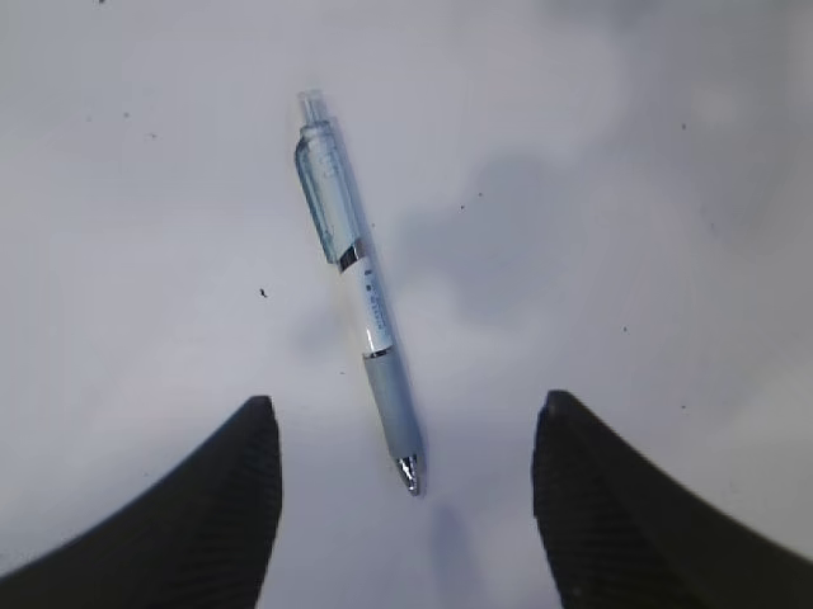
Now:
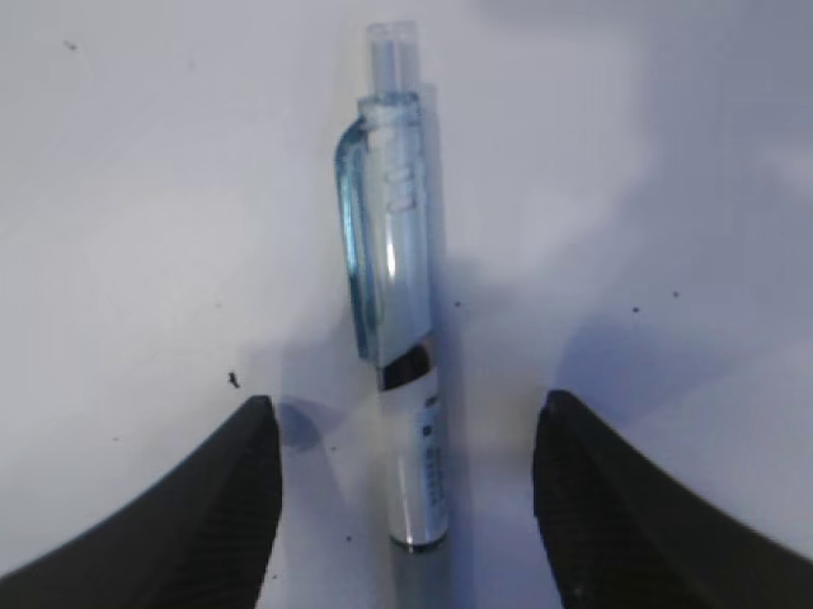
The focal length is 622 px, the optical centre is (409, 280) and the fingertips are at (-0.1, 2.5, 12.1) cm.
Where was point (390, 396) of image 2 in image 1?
[345, 273]
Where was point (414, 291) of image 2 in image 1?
[347, 218]
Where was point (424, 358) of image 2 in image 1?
[359, 250]
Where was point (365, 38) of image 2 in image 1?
[297, 100]
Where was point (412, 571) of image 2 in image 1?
[377, 369]
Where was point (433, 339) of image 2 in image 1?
[362, 242]
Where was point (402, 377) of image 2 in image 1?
[349, 262]
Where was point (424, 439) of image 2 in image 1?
[368, 292]
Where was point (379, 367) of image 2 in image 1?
[337, 261]
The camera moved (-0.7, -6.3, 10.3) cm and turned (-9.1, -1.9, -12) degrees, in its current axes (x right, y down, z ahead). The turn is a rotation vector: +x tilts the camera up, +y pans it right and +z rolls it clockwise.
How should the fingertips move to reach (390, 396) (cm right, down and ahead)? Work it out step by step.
Same point in image 1: (345, 273)
Lens distortion: small
With the camera's turn undone = (345, 273) rotated by (9.1, 1.9, 12) degrees = (378, 163)
Parallax in y = 163 − 396 = -233 px
Pixels from centre = 163 − 280 = -117 px
Depth = (focal length × move down − pixels from centre × move ahead) ÷ parallax = (622 × (-6.3) − (-117) × 10.3) ÷ (-233) = (-3918.6 − (-1205.1)) ÷ (-233) = -2713.5 ÷ (-233) = 11.6 cm
Right of the camera = (x − centre x) × depth ÷ focal length = (390 − 409) × 11.6 ÷ 622 = -0.4 cm
Down from the camera = (y − centre y) × depth ÷ focal length = (396 − 280) × 11.6 ÷ 622 = 2.2 cm
From the fingertips = (right, down, depth) − fingertips = (-0.4, 2.2, 11.6) − (-0.1, 2.5, 12.1) = (-0.3, -0.3, -0.5) cm
Between the fingers? yes
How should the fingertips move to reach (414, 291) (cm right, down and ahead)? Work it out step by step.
Same point in image 1: (347, 218)
Lens distortion: small
With the camera's turn undone = (347, 218) rotated by (9.1, 1.9, 12) degrees = (391, 107)
Parallax in y = 107 − 291 = -184 px
Pixels from centre = 107 − 280 = -173 px
Depth = (focal length × move down − pixels from centre × move ahead) ÷ parallax = (622 × (-6.3) − (-173) × 10.3) ÷ (-184) = (-3918.6 − (-1781.9)) ÷ (-184) = -2136.7 ÷ (-184) = 11.6 cm
Right of the camera = (x − centre x) × depth ÷ focal length = (414 − 409) × 11.6 ÷ 622 = 0.1 cm
Down from the camera = (y − centre y) × depth ÷ focal length = (291 − 280) × 11.6 ÷ 622 = 0.2 cm
From the fingertips = (right, down, depth) − fingertips = (0.1, 0.2, 11.6) − (-0.1, 2.5, 12.1) = (0.2, -2.3, -0.5) cm
Between the fingers? no
